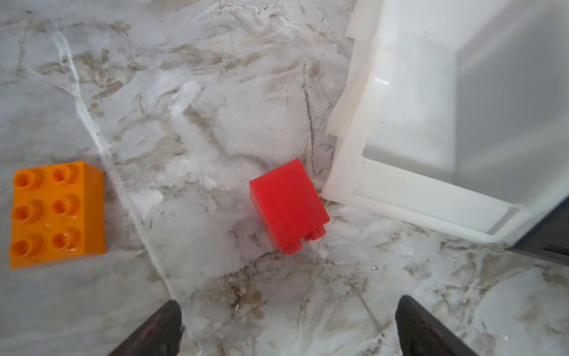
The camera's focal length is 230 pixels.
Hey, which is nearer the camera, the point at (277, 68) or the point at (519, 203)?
The point at (519, 203).

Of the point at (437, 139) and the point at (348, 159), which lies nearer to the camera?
The point at (348, 159).

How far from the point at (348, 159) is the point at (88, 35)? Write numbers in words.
Twenty centimetres.

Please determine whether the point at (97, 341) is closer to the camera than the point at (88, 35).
Yes.

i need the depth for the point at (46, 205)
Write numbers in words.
Twelve centimetres.

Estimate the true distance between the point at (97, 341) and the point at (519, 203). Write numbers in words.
Twenty-five centimetres.

